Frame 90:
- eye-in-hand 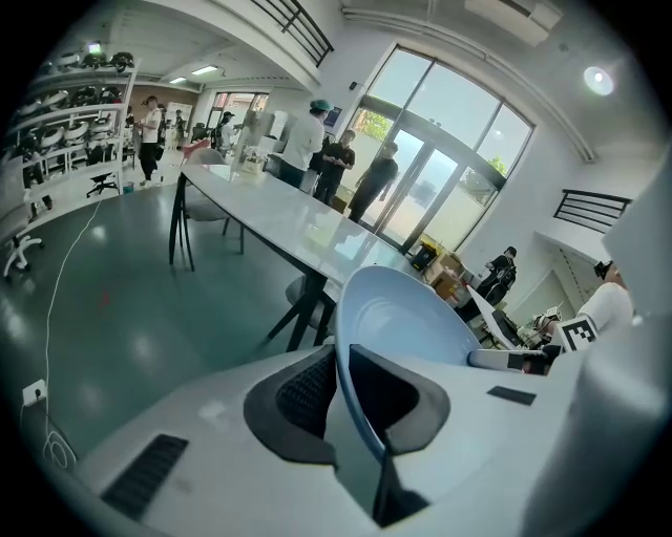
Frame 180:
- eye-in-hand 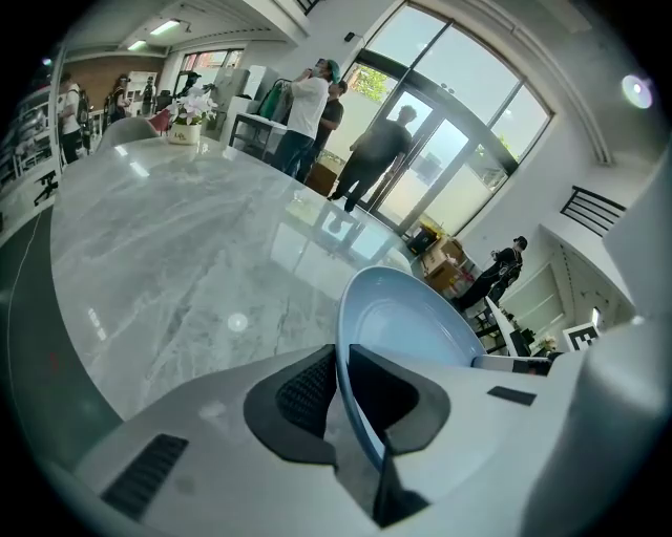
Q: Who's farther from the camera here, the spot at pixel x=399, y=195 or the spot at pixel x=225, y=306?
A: The spot at pixel x=399, y=195.
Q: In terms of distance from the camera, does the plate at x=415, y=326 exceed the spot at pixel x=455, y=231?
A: No.
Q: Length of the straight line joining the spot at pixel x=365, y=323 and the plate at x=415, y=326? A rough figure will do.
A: 7 centimeters.
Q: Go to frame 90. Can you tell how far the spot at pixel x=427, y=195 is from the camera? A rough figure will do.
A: 295 centimeters.
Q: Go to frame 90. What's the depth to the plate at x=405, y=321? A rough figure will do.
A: 16 centimeters.
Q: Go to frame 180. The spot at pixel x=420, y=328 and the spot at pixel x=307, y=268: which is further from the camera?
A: The spot at pixel x=307, y=268.
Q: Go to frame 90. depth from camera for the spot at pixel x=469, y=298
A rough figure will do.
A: 244 centimeters.
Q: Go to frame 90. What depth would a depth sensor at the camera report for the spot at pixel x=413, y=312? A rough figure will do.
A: 17 centimeters.
